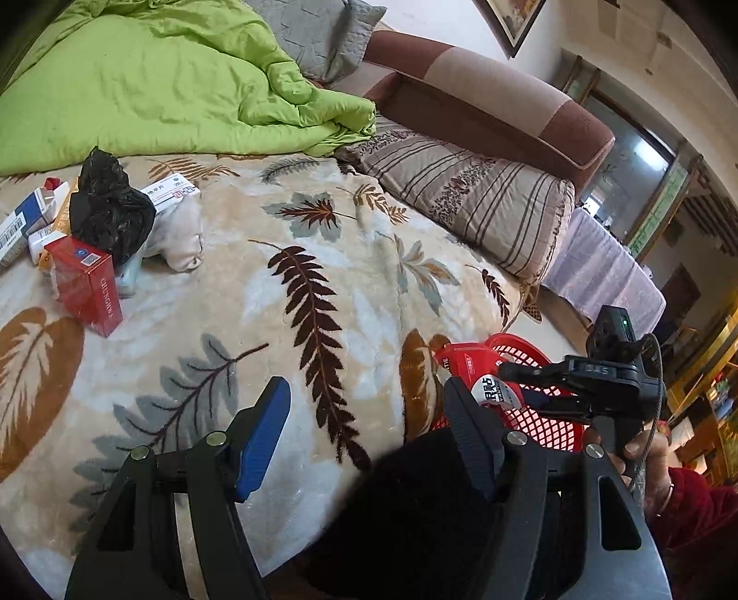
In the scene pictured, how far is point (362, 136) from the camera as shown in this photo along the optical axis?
25.30 inches

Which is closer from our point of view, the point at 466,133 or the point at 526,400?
the point at 526,400

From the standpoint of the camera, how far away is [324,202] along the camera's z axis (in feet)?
1.450

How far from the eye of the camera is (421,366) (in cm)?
26.0

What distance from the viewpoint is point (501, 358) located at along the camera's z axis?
0.271m

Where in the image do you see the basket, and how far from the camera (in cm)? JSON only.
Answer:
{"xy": [549, 429], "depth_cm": 33.1}

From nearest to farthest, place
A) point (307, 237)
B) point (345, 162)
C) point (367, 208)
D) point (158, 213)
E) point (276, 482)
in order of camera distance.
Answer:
point (276, 482)
point (158, 213)
point (307, 237)
point (367, 208)
point (345, 162)

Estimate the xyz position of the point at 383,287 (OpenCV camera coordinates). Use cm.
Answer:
(1.7, -2.2, 31.7)

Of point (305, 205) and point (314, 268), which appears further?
point (305, 205)

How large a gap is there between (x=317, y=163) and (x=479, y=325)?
0.492 metres

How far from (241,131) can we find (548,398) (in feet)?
2.182

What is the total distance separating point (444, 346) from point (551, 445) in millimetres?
241

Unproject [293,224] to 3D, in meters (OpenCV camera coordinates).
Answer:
(-0.095, -0.107, 0.346)

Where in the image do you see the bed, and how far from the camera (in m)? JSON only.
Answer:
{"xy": [323, 259], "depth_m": 0.310}

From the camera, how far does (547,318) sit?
68.94 inches

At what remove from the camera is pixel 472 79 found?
0.597m

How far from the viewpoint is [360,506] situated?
0.511 feet

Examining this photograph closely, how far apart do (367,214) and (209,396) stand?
37.4 centimetres

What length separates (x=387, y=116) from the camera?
2.806 ft
